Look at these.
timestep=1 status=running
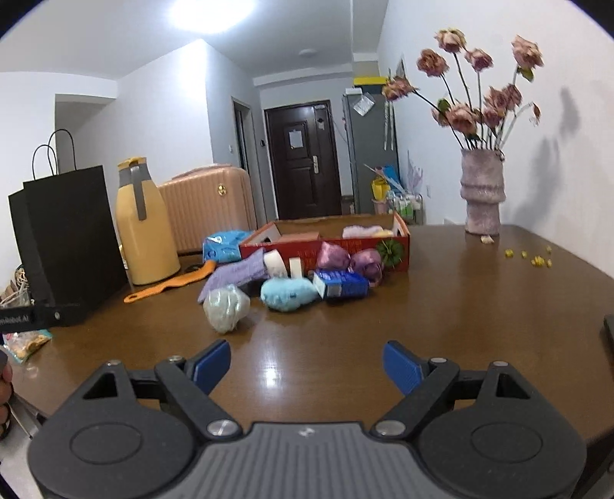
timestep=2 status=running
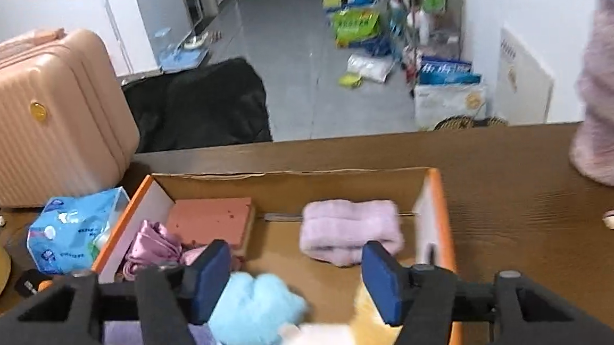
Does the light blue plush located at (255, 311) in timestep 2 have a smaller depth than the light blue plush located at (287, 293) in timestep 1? yes
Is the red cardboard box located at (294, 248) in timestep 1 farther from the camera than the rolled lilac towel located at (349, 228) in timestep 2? yes
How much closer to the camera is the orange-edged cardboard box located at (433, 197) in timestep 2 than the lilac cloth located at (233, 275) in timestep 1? 13.0 centimeters
